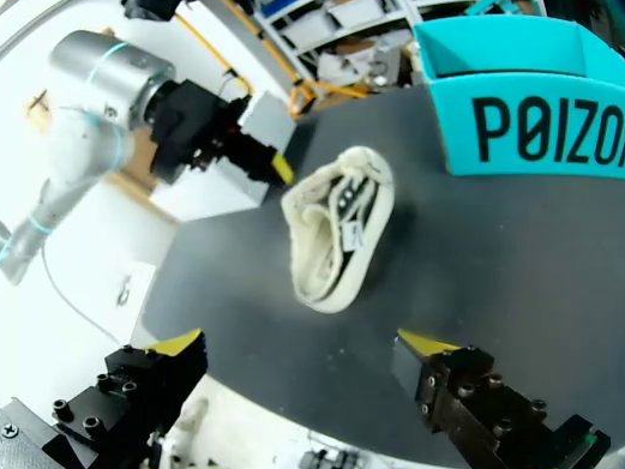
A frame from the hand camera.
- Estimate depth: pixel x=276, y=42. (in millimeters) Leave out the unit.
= 1883
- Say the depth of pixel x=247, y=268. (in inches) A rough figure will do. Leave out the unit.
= 18
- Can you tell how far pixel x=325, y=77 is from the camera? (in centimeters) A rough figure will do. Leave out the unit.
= 230
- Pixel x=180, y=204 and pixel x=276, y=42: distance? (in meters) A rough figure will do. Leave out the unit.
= 2.14
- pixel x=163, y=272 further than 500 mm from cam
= Yes
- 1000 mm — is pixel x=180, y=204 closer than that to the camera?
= Yes
